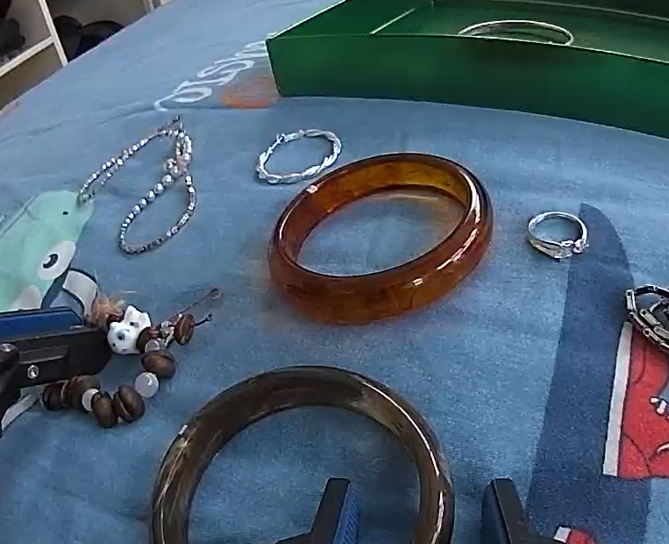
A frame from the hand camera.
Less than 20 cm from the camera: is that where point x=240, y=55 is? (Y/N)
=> N.
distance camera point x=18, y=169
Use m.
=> ~0.376 m.
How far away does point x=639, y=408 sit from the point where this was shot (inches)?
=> ~4.5 in.
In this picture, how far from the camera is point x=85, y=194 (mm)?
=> ~286 mm.
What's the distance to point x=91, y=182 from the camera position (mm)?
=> ~296 mm.
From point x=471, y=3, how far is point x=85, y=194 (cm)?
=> ~32.1 cm.
